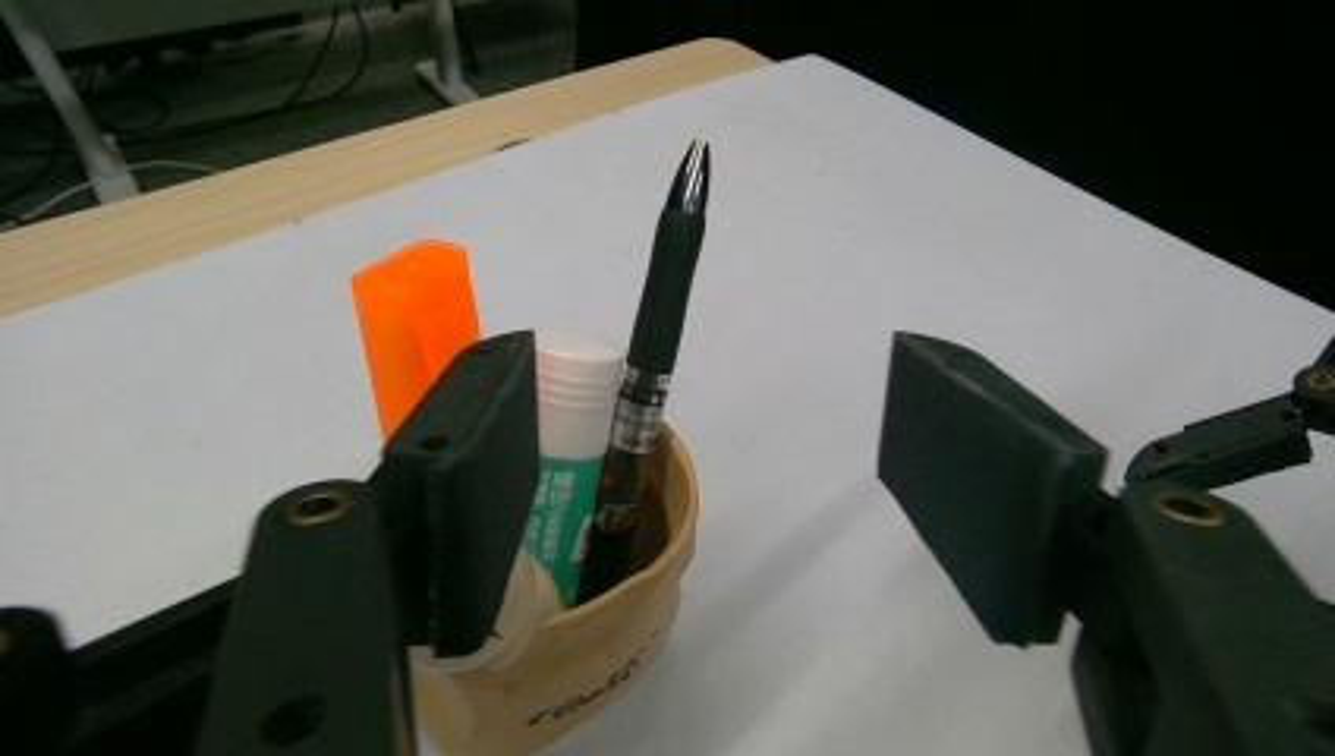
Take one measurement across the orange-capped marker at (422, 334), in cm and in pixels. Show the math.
True size ≈ 2.3 cm
Opposite edges: (363, 347), (480, 322)
Size in pixels = √((480 − 363)² + (347 − 322)²) = 120 px
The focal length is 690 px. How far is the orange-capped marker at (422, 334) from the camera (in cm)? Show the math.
Depth = focal length × true size / size in pixels = 690 × 2.3 / 120 = 13.2 cm
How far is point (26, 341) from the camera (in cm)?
27.4
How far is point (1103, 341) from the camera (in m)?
0.331
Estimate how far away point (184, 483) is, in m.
0.238
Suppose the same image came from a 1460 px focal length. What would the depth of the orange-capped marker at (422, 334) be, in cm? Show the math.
Depth = focal length × true size / size in pixels = 1460 × 2.3 / 120 = 28.0 cm
